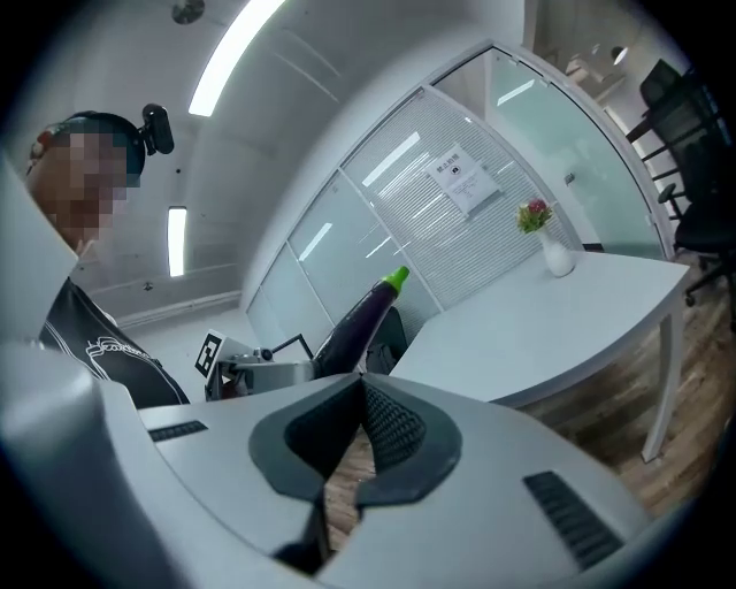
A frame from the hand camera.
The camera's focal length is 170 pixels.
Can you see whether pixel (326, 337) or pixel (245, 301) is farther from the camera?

Pixel (245, 301).

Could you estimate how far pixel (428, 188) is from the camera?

1.21 m.

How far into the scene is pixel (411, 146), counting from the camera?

1.19 m.

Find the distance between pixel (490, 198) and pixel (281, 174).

2.51 m.

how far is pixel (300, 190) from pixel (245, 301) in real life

2.70 m.

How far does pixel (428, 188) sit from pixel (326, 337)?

1.96 m.

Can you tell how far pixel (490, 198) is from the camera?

1.01 m.

